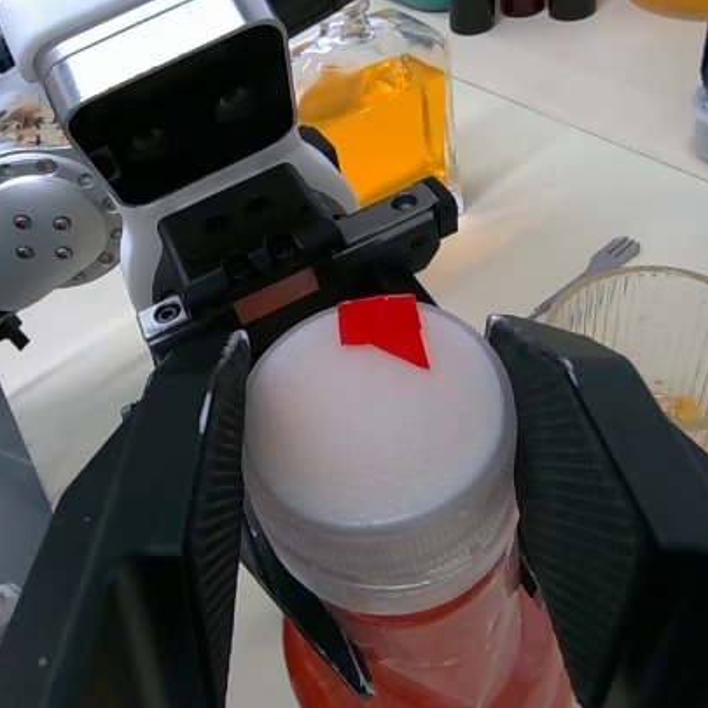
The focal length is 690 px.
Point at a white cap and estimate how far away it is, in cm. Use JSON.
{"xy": [380, 457], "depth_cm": 8.4}
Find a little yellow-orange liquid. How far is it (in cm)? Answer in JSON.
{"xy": [383, 111], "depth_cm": 35.3}
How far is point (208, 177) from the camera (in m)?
0.142
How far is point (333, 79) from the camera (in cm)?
35.3
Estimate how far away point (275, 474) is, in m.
0.088
